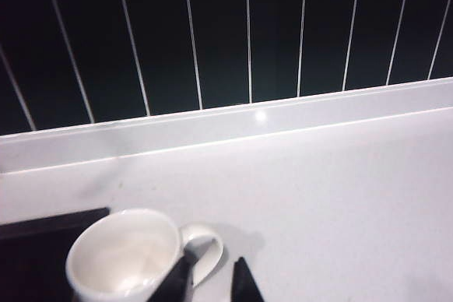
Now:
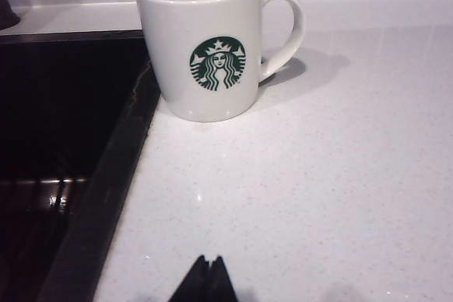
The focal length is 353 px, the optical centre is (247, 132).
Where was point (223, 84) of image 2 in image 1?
out of view
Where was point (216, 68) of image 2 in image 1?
out of view
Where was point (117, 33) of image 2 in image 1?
[47, 224]
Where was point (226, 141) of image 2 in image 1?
out of view
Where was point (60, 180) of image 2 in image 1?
out of view
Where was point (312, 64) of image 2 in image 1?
[233, 247]
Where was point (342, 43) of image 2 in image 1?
[258, 212]
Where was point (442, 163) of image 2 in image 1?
out of view
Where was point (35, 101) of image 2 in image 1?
out of view
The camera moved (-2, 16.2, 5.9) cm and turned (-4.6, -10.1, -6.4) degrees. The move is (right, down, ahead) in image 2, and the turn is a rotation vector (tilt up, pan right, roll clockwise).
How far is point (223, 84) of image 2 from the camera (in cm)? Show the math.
Same point in image 1: out of view, so can't triangulate
Estimated depth ≈ 24.7 cm
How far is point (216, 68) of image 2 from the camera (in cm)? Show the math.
Same point in image 1: out of view, so can't triangulate
Estimated depth ≈ 23.7 cm
